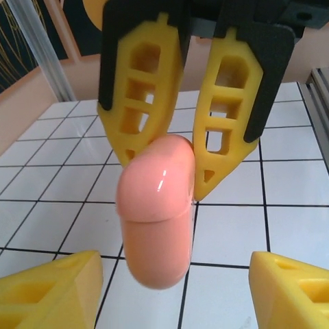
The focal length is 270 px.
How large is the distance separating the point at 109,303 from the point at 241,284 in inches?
6.40

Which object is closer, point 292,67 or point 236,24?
point 236,24

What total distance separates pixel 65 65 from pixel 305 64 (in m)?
0.68

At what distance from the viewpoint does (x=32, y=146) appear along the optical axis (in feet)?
2.19

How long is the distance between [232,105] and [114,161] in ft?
1.53

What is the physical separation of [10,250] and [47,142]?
31.2cm

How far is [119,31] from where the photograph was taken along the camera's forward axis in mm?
93

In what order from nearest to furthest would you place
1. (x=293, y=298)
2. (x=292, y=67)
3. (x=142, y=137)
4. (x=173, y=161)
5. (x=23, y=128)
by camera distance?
(x=293, y=298) < (x=173, y=161) < (x=142, y=137) < (x=292, y=67) < (x=23, y=128)

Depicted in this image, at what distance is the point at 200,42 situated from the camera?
2.276 ft

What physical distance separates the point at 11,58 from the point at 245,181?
2.175 ft

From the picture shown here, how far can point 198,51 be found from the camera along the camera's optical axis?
0.71 meters

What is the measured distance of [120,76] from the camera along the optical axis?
0.10m

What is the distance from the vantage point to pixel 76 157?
1.939ft

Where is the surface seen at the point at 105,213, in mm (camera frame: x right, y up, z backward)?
(-96, -81, -448)

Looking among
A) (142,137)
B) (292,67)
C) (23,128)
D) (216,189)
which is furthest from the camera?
(23,128)

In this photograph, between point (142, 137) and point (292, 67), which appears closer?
point (142, 137)

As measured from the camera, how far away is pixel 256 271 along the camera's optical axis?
8.4 cm

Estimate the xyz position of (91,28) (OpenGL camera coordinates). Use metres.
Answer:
(-0.197, 0.368, -0.735)

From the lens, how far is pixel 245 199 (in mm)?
409

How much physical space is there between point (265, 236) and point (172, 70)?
1.043 ft

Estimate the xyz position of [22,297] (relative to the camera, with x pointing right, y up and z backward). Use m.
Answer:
(-0.036, -0.034, -0.069)

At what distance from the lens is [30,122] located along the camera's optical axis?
761 millimetres
